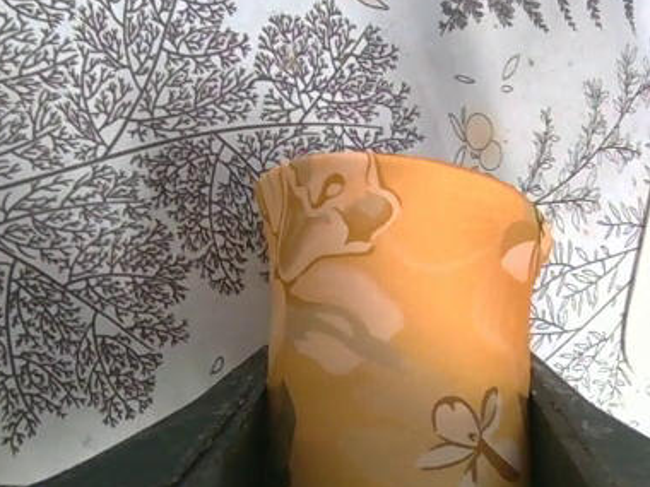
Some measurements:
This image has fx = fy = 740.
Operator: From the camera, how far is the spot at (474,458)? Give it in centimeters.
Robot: I'd say 10.2 centimeters.
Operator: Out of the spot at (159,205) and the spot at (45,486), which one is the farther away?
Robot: It would be the spot at (159,205).
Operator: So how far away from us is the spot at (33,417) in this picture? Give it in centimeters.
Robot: The camera is 13.6 centimeters from the spot at (33,417).
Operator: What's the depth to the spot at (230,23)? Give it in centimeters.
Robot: Somewhere near 15.4 centimeters.
